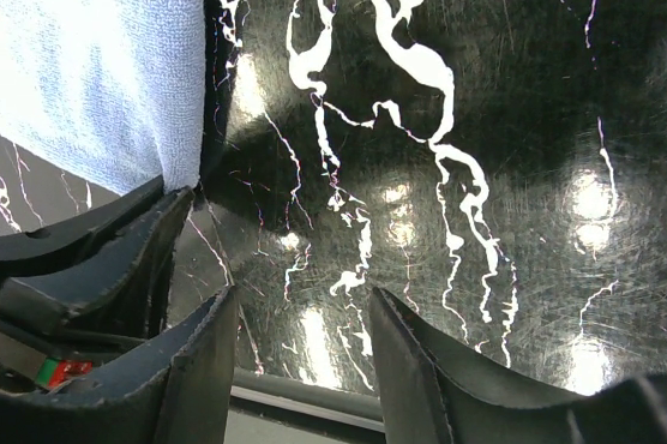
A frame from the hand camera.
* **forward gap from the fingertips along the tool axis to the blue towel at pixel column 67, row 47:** 13 centimeters
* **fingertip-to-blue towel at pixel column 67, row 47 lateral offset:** Left 11 centimeters
